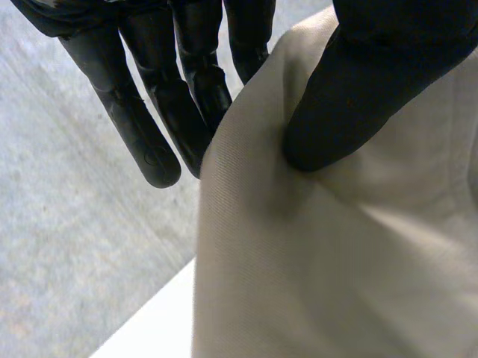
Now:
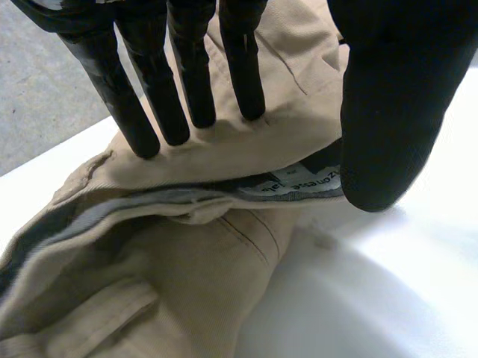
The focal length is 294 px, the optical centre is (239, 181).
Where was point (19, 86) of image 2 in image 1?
[87, 280]
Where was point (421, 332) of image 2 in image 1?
out of view
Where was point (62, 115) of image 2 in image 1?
[123, 298]
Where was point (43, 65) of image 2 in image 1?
[107, 256]
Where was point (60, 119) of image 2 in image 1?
[121, 302]
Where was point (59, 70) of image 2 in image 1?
[119, 257]
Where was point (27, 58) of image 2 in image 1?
[93, 254]
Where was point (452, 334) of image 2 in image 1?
out of view
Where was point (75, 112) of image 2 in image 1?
[134, 291]
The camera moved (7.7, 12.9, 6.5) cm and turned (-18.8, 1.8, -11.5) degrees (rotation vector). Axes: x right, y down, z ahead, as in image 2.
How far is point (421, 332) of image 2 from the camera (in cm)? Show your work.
Match in image 1: out of view, so can't triangulate
Depth by eye ≈ 23.3 cm
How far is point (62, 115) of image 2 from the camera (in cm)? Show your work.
Match in image 1: (123, 298)
Lens distortion: small
With the camera's turn undone = (123, 298) rotated by (18.8, -1.8, 11.5) degrees = (109, 173)
Parallax in y = 173 - 115 = 58 px
Pixels from centre = 173 - 181 = -8 px
Depth = (focal length * move down - pixels from centre * move ahead) / parallax = (294 * 12.9 - (-8) * 6.5) / 58 = (3792.6 - (-52)) / 58 = 3844.6 / 58 = 66.3 cm
